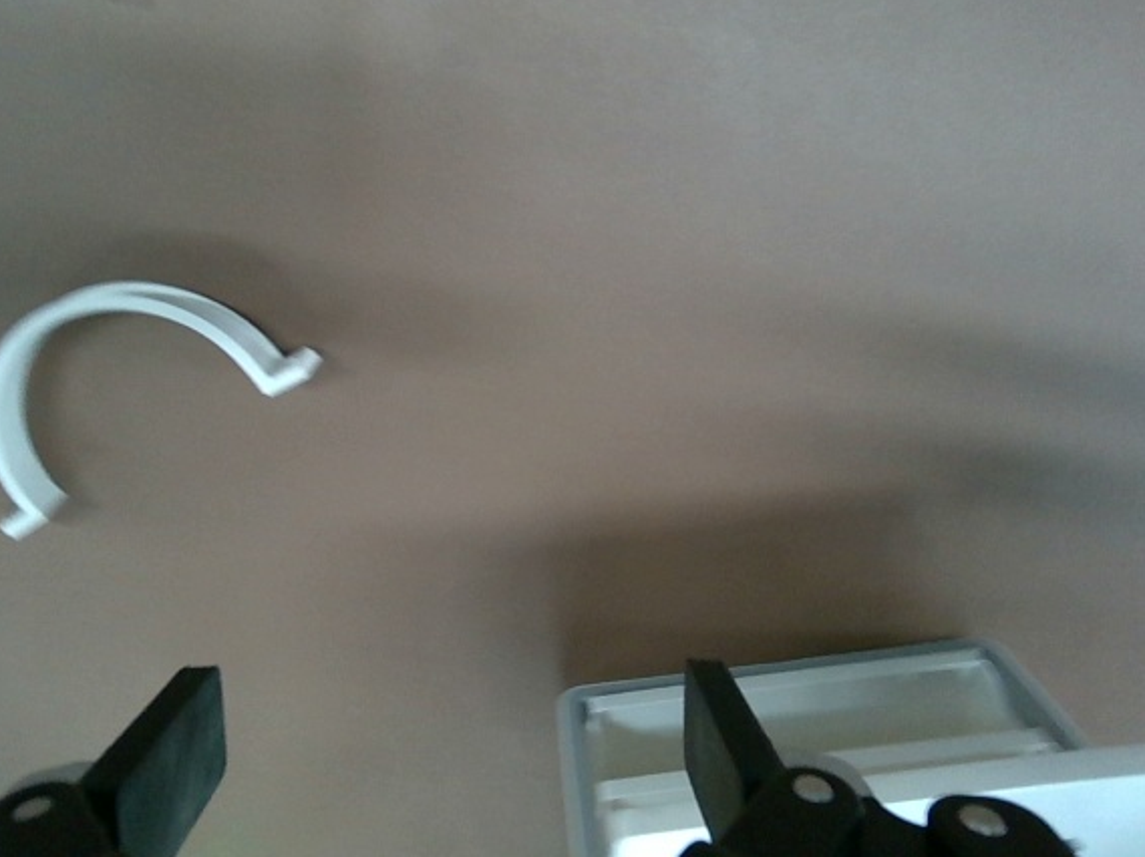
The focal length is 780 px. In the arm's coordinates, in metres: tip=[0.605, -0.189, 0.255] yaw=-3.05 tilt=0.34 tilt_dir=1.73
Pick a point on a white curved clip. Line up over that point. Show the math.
White curved clip: pixel (55, 318)
Going straight down, the gripper lands at: (473, 297)
Offset right in the image: about -0.208 m
Offset up in the image: about -0.002 m
Image right, in the arm's axes = (cos(yaw), sin(yaw)) = (cos(-3.05), sin(-3.05)) = (-0.996, -0.091)
Image up, in the arm's axes = (-sin(yaw), cos(yaw)) = (0.091, -0.996)
Move = offset right * image right + offset up * image up = -0.208 * (-0.996, -0.091) + (-0.002) * (0.091, -0.996) = (0.207, 0.021) m
Goal = tip + move = (0.605, -0.189) + (0.207, 0.021) = (0.812, -0.168) m
Length of the move = sqrt(0.207^2 + 0.021^2) = 0.208 m
Lined up before moving (within 0.02 m)? 0.208 >= 0.02, so no
